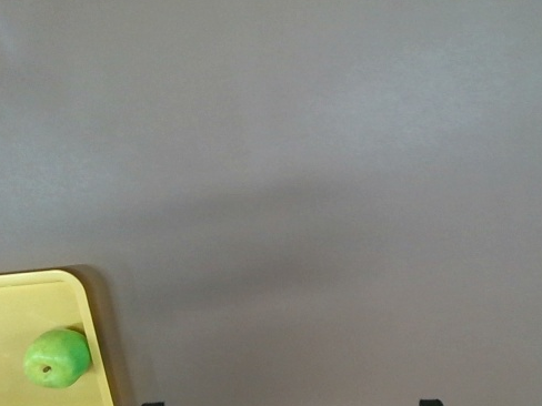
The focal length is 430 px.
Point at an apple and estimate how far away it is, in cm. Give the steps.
Pixel: (58, 358)
Edge pixels: (57, 328), (57, 387)
Size in pixels = 387 - 328 = 59 px
True size ≈ 8.0 cm
Depth = focal length * true size / size in pixels = 430 * 8.0 / 59 = 58.3 cm
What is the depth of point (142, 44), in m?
0.541
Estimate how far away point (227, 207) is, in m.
0.586
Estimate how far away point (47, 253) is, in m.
0.614
